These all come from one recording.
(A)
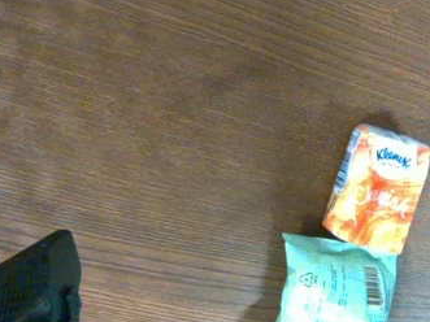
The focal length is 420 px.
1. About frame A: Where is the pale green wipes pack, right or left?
right
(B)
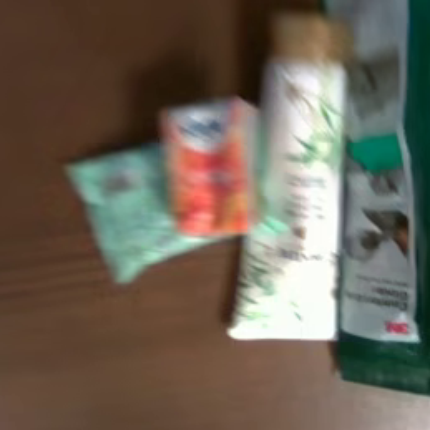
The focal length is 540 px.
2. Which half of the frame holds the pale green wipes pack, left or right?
left
